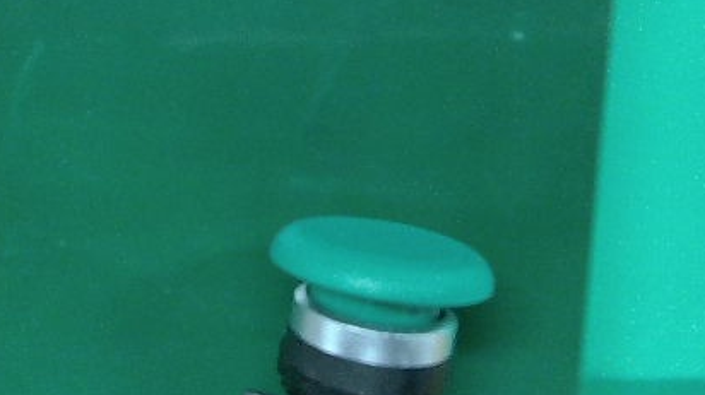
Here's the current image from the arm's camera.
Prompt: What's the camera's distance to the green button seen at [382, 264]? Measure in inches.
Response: roughly 5.5 inches

